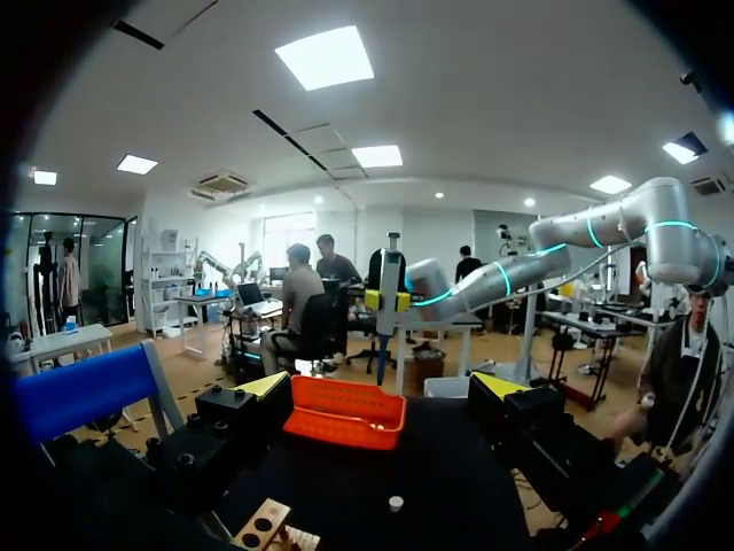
**Question:** how far away is the point at (x=381, y=229) from the camera in this shot
(in centimetres) Leave out the unit.
**Answer:** 525

**Question:** What's the range from the camera to the point at (x=284, y=342) (centimetres)? Leave out the unit.
**Answer:** 182

**Question:** I'd like to know which is nearer the camera: the point at (x=474, y=219) or the point at (x=424, y=425).
**Answer:** point at (x=424, y=425)

**Question:** Tell me how far it is between the point at (x=381, y=229) and the point at (x=490, y=344). (in centimetres) Leave out the unit.
**Answer:** 328

**Question:** what is distance of the point at (x=231, y=359) to the camera
(in centimetres) Leave out the unit.
**Answer:** 243

**Question:** Ranking the point at (x=490, y=344) and the point at (x=314, y=233) by distance from the camera, which comes out farther?
**Answer:** point at (x=314, y=233)

**Question:** What is the distance between the point at (x=424, y=425) and the point at (x=284, y=342), measured point to point (centimetres)? Leave out the unit.
**Answer:** 156

